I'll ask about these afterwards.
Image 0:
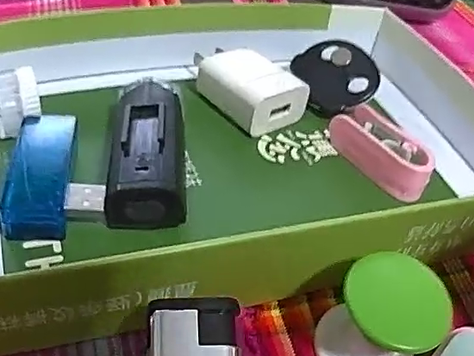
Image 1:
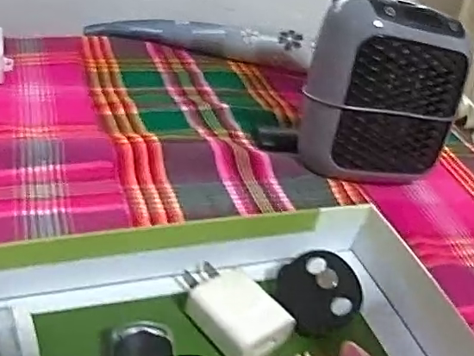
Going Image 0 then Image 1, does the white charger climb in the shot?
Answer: No.
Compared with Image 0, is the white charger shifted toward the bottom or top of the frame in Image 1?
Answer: Bottom.
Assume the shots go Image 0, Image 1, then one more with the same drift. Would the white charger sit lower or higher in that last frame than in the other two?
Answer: Lower.
